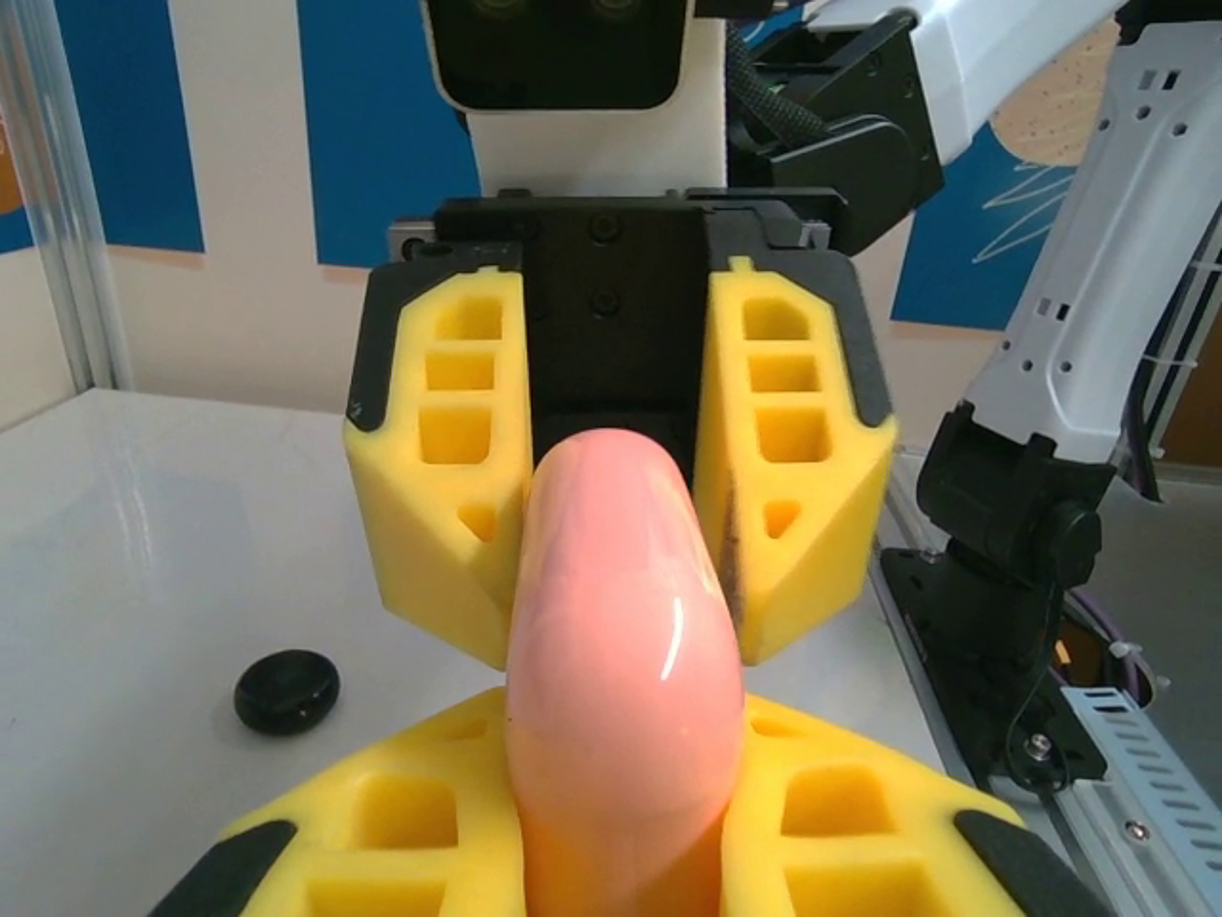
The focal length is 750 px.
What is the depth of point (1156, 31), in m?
0.328
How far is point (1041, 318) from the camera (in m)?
0.373
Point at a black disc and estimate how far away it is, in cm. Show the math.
Location: (287, 690)
Opposite edges: (233, 693), (338, 693)
Size in the image = 338 - 233 = 105 px
True size: about 4.9 cm
Distance = focal length * true size / size in the image = 750 * 4.9 / 105 = 35.0 cm
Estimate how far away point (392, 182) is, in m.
0.682
